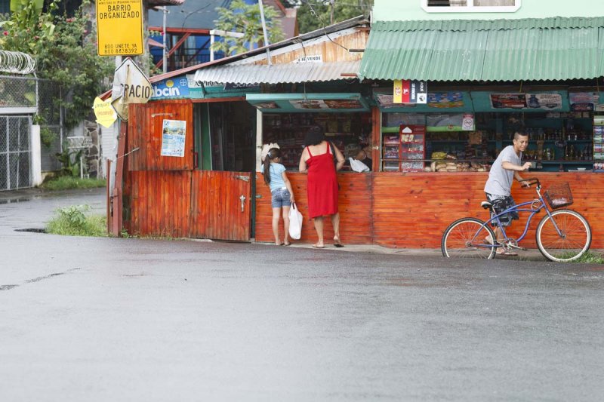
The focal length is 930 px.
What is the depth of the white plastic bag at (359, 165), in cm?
1507.0
